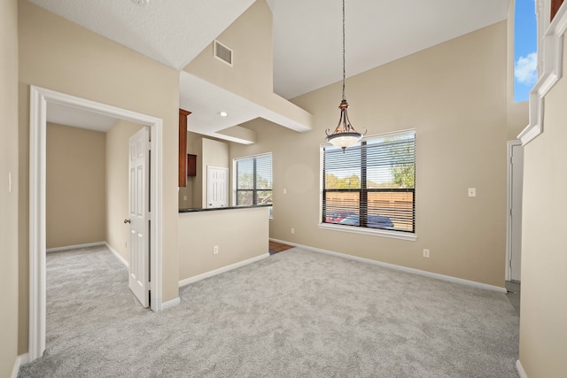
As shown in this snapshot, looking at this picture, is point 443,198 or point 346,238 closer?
point 443,198

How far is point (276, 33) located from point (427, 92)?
99.5 inches

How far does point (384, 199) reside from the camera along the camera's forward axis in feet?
12.8

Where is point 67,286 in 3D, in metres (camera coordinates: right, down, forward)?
(-2.83, 1.28, 2.89)

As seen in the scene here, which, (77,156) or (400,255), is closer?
(400,255)

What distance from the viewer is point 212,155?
21.0 feet

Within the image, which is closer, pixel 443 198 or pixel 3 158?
pixel 3 158

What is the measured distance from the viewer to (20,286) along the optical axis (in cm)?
157

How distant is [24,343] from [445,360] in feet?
10.2

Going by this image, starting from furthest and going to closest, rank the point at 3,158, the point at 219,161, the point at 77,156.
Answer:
the point at 219,161
the point at 77,156
the point at 3,158

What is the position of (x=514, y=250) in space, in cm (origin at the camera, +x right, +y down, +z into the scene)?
(306, 82, 292)

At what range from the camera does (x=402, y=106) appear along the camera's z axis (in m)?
3.60

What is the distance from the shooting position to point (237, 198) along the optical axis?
22.2ft

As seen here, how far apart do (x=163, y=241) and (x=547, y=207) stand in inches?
119

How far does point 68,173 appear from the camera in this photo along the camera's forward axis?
4.73 m

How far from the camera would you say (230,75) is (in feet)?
9.36

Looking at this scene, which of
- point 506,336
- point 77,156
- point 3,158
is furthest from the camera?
point 77,156

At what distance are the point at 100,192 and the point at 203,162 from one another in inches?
94.7

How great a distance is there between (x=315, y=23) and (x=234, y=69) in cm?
140

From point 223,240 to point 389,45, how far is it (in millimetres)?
3997

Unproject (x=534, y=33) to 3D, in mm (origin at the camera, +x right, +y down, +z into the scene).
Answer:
(2833, -1759, 2484)

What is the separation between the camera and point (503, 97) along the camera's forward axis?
2.83m

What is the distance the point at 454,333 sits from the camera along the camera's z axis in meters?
1.98
